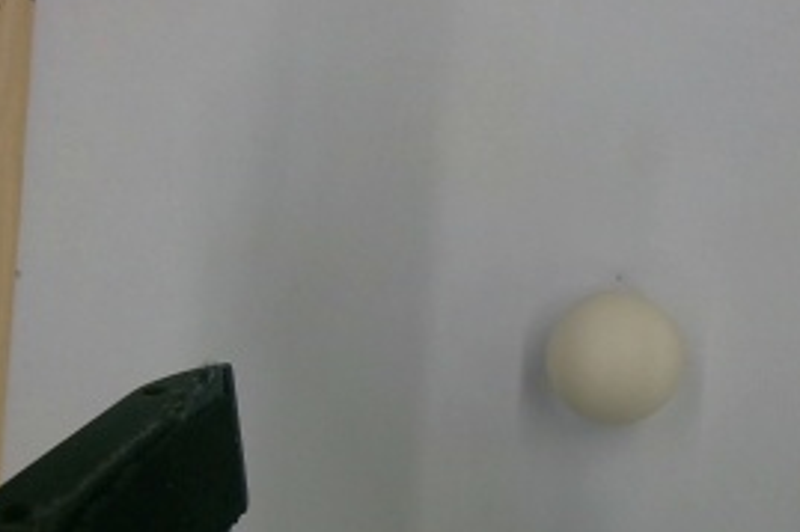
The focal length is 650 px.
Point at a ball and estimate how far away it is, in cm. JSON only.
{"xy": [617, 355], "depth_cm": 17.8}
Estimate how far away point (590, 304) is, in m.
0.19
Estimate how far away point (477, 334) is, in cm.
22.6
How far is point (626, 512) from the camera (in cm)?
21.5
